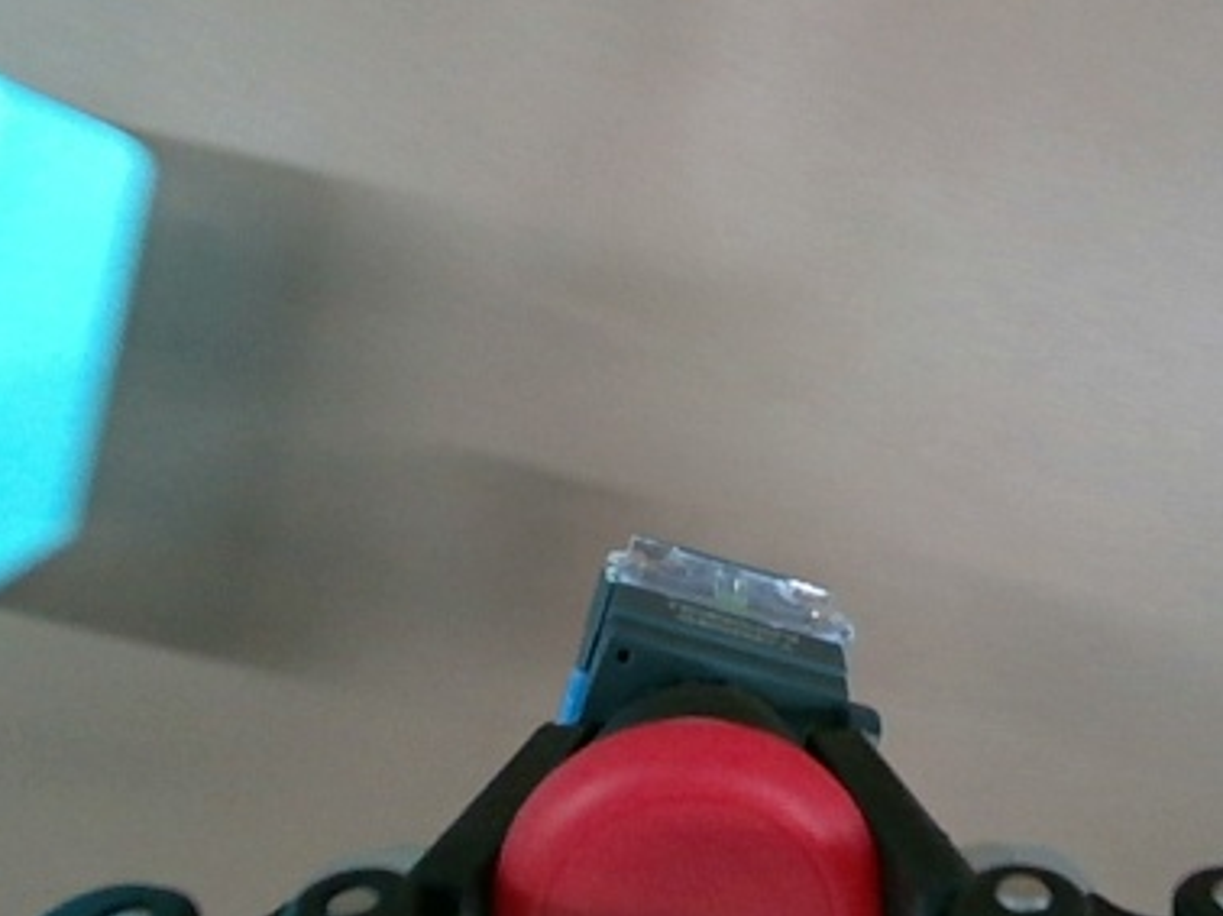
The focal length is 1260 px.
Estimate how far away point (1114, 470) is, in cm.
28.9
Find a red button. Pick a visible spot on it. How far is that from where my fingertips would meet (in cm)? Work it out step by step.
Where the fingertips would meet: pixel (704, 789), depth ≈ 16.4 cm
Red button: pixel (690, 882), depth ≈ 10.8 cm
Ahead = object depth - fingertip depth = 10.8 - 16.4 = -5.6 cm
Right of the fingertips ≈ 0.2 cm
Down from the fingertips ≈ -1.3 cm
Distance = √(ahead² + right² + down²) = √((-5.6)² + 0.2² + (-1.3)²) = 5.8 cm
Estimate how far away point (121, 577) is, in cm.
28.7
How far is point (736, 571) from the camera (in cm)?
17.6
